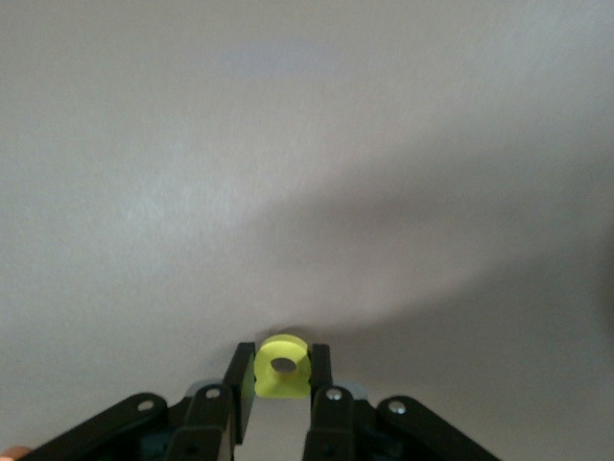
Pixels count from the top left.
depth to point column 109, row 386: 186 mm
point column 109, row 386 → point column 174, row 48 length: 167 mm
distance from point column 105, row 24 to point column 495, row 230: 200 mm
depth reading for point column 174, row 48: 168 mm
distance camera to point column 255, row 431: 182 mm
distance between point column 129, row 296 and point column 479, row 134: 179 mm
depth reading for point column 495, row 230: 164 mm
